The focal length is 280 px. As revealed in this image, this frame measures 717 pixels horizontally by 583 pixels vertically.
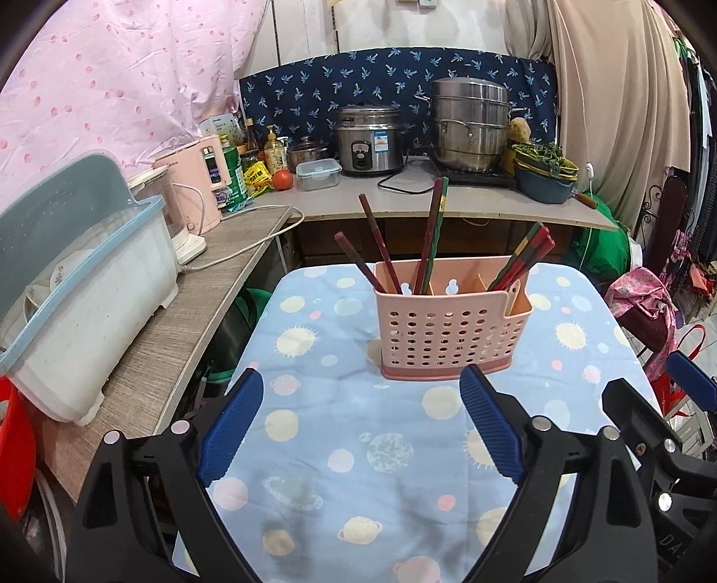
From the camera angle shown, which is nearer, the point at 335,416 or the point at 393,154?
the point at 335,416

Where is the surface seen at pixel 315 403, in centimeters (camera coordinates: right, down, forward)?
(-5.8, 14.6, 33.5)

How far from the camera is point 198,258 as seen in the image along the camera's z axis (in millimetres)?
541

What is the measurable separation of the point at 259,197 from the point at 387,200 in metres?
0.47

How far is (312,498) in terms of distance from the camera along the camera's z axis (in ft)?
0.78

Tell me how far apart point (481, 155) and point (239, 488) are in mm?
1010

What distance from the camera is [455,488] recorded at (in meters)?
0.23

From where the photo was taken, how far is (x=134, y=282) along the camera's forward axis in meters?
0.31

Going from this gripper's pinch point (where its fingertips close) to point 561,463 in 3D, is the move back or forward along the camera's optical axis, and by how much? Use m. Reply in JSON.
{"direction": "back", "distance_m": 0.084}

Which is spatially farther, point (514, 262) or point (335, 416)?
point (335, 416)

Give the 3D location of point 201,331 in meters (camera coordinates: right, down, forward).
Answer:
(-0.237, 0.061, 0.364)

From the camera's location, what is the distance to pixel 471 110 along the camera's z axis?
2.206 feet

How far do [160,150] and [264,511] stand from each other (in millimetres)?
924

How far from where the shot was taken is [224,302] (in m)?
0.41

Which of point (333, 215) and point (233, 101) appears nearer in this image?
point (333, 215)

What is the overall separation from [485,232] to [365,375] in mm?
676

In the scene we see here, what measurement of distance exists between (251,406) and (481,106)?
93.2 cm

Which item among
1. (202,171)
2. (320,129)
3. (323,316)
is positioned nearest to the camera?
(323,316)

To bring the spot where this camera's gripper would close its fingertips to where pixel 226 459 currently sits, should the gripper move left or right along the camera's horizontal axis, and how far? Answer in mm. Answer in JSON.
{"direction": "left", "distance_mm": 43}

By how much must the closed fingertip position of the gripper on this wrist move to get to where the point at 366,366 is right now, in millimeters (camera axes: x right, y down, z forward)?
(10, 71, 245)

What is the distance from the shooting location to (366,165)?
2.931 feet

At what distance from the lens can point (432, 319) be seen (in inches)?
10.97

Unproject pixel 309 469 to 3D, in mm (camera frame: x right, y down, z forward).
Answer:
(-57, 204, 264)

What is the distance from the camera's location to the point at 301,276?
0.57m

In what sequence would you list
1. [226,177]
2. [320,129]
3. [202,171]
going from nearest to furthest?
1. [202,171]
2. [226,177]
3. [320,129]

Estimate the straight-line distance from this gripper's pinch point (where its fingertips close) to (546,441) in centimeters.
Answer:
9.2

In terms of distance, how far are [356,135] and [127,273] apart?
2.655 feet
